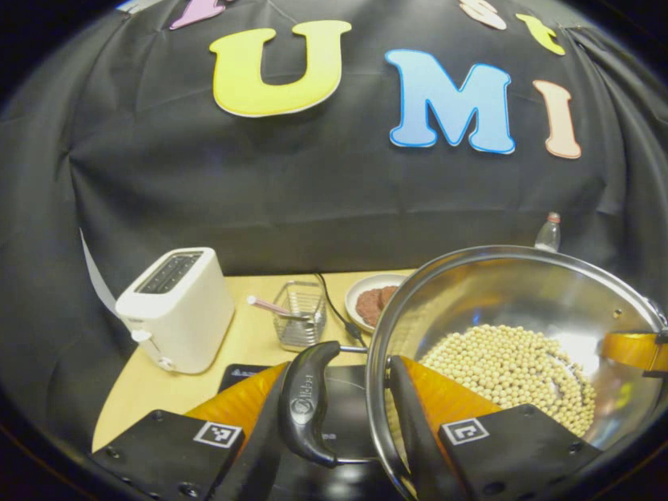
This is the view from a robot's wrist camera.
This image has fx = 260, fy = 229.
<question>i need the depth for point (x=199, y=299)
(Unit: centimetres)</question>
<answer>39.3 cm</answer>
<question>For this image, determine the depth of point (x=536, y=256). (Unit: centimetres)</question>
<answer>19.7 cm</answer>
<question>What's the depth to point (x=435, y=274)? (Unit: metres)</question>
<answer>0.190 m</answer>
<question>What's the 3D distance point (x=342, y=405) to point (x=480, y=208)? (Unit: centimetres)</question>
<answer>63.8 cm</answer>
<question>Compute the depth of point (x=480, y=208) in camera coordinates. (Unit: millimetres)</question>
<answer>621 mm</answer>
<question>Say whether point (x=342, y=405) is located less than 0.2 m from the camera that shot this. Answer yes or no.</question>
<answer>no</answer>
